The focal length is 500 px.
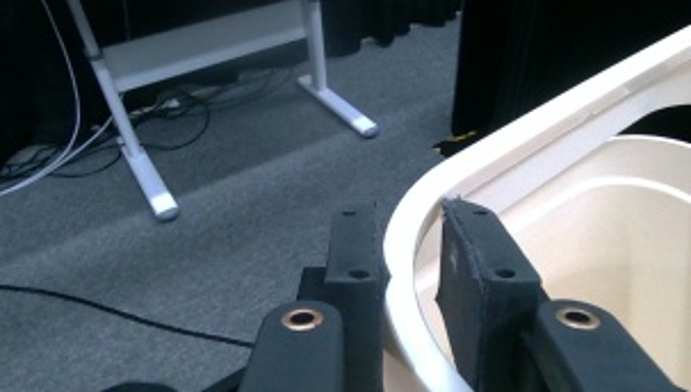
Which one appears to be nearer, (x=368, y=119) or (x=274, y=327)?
(x=274, y=327)

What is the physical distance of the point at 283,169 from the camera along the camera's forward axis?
1.659m

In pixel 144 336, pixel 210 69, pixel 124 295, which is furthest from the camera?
pixel 210 69

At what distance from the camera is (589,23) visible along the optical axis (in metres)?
1.220

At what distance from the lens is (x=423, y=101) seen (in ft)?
6.363

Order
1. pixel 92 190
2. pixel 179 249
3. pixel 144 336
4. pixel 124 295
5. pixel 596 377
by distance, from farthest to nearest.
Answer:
pixel 92 190, pixel 179 249, pixel 124 295, pixel 144 336, pixel 596 377

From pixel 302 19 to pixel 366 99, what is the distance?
38.0cm

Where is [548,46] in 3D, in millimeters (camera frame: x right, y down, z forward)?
(556, -408, 1349)

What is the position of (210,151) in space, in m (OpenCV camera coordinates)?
(-0.469, -0.154, 1.755)

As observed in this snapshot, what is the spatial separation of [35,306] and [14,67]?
2.678 feet

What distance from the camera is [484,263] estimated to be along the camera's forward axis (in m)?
0.077

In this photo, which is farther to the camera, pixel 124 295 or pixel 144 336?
pixel 124 295

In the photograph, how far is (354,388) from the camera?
7.7cm

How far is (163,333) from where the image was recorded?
3.959 ft

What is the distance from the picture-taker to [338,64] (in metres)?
2.195

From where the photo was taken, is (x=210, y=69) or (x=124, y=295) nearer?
(x=124, y=295)

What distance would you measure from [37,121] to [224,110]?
0.633 m

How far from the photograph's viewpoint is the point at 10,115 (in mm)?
1683

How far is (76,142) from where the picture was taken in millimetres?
1768

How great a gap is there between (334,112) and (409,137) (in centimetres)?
31.5

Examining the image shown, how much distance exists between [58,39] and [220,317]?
105.1 cm

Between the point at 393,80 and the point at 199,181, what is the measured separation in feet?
2.985

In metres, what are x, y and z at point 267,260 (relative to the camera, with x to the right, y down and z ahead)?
(-0.213, 0.180, 1.367)
